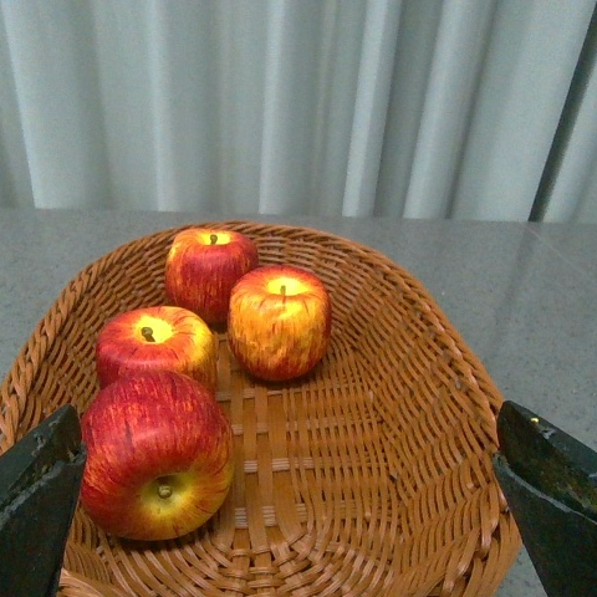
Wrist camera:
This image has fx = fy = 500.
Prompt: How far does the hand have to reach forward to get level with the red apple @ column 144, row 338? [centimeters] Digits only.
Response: 14.6

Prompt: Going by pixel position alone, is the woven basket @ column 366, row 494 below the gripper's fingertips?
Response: yes

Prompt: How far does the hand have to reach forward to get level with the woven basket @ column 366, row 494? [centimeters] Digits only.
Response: 9.4

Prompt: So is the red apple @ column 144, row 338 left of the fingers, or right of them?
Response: left

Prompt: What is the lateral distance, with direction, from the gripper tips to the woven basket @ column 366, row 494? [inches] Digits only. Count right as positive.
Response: 2.3

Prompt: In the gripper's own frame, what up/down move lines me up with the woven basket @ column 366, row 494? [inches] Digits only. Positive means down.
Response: 5.5

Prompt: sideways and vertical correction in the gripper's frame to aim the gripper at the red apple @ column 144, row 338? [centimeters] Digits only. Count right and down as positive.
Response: [-5.7, 8.0]

